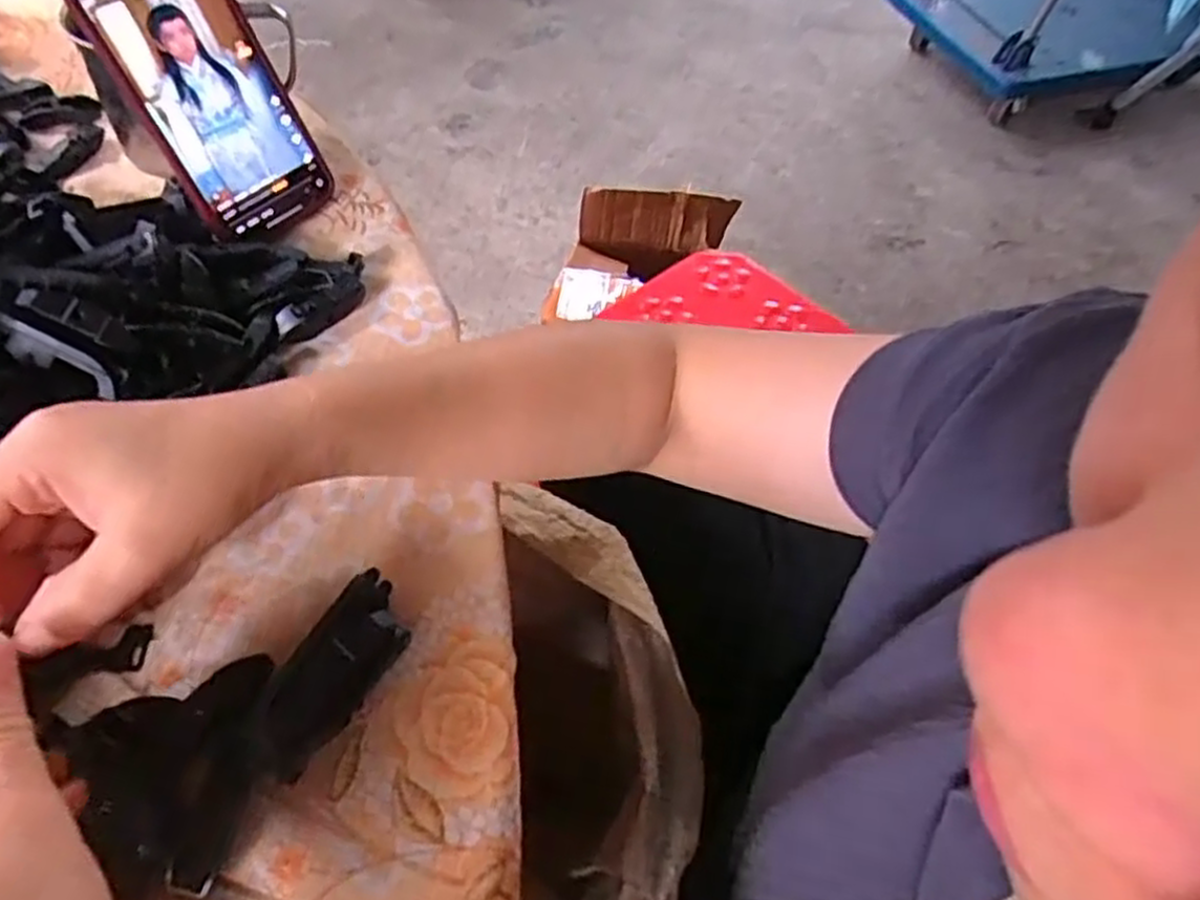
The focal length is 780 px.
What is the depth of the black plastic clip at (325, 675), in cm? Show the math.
Edges: (389, 605), (259, 762)
Real size ≈ 7.5 cm
Size in the image = √((389 - 259)² + (762 - 605)²) = 204 px
Distance from the camera = focal length · real size / size in the image = 780 · 7.5 / 204 = 28.7 cm
